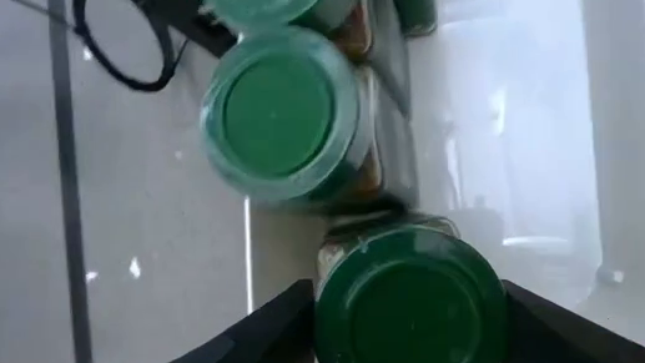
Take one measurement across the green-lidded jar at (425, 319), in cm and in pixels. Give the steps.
True size ~ 4.2 cm
Opposite edges: (316, 319), (505, 319)
Size in the image = 505 - 316 = 189 px
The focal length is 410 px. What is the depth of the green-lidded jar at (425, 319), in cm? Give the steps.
Depth = focal length * true size / size in the image = 410 * 4.2 / 189 = 9.1 cm
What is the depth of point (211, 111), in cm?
10.4
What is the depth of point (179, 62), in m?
1.217
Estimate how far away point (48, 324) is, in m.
1.300
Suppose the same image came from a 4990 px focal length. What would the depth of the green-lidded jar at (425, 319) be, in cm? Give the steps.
Depth = focal length * true size / size in the image = 4990 * 4.2 / 189 = 110.9 cm
